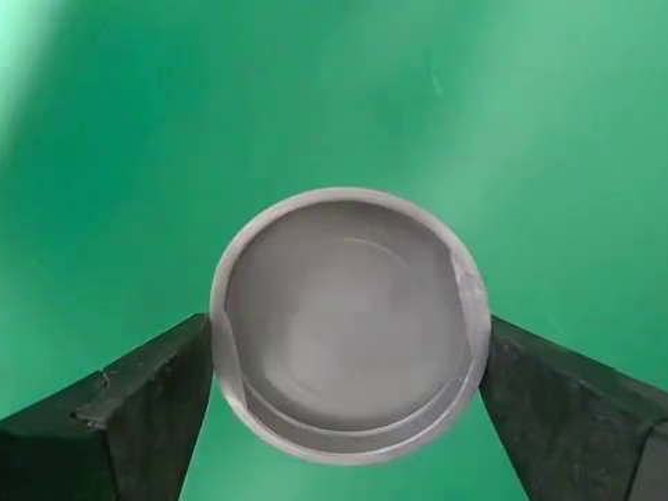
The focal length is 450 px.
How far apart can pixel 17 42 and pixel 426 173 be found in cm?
30.2

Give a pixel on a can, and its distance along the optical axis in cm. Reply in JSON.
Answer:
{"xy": [350, 323], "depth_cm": 10.5}

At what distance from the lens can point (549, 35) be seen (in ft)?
0.944

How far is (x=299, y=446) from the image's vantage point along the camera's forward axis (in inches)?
3.95

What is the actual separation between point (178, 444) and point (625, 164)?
0.304 m

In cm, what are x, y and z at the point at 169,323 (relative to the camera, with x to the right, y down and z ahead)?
(-11.4, 5.0, 30.2)

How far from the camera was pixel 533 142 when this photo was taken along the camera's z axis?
0.949 feet

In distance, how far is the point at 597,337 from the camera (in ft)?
0.946

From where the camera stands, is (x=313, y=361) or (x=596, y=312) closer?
(x=313, y=361)

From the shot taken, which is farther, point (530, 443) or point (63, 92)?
point (63, 92)

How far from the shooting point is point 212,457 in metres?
0.301

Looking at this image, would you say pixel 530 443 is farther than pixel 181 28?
No

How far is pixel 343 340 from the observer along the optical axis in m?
0.105

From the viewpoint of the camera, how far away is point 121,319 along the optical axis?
303mm

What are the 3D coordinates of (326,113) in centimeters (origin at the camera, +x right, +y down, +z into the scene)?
(-0.6, -8.9, 29.5)

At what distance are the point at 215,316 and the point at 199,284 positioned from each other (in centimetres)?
21.2

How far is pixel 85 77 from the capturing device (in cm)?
30.3

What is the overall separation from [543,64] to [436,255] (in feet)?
0.803
